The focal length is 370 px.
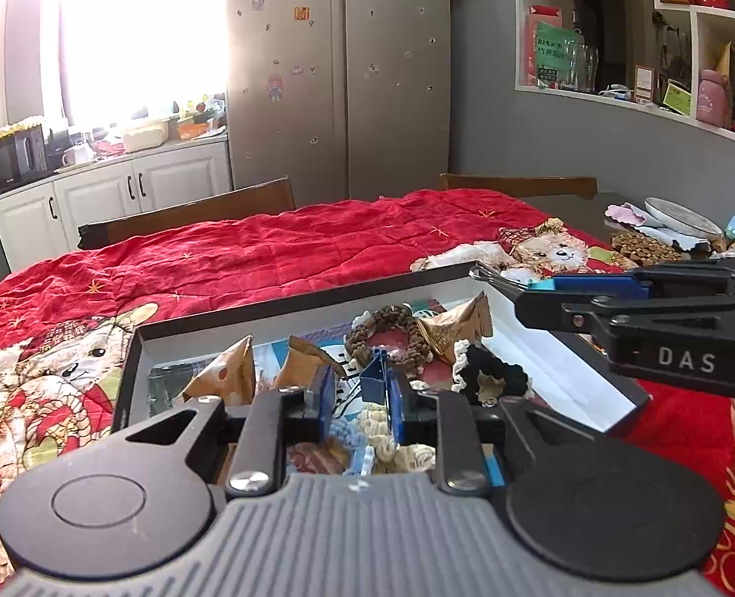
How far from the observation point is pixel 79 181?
4.195 ft

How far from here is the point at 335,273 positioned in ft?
1.322

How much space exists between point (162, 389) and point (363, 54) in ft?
4.502

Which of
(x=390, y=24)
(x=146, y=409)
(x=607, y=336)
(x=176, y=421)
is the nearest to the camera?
(x=176, y=421)

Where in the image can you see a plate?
[684, 216]

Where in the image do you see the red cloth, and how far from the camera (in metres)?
[274,255], 0.443 metres

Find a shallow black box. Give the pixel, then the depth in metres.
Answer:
(244,311), 0.288 metres

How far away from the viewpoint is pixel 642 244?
0.516 m

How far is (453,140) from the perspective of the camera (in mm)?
1544

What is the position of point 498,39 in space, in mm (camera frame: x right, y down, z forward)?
(512, -987, 1109)

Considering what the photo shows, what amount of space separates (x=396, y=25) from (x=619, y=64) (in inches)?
73.95

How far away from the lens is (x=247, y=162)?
1249mm

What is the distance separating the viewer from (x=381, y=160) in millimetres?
1421

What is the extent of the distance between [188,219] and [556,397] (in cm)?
69.9

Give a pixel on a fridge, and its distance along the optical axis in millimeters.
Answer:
[340, 81], 1214 millimeters

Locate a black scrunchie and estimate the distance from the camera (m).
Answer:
(495, 373), 0.236 m

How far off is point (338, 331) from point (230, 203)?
0.518 m

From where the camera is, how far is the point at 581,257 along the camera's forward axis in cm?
44.5

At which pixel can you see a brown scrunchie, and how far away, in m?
(388, 323), 0.302 m

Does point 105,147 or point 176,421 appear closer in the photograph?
point 176,421

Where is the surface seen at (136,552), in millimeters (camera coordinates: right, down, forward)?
(-34, 38, 38)

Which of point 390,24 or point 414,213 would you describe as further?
point 390,24

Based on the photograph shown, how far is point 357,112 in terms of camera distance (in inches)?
51.04
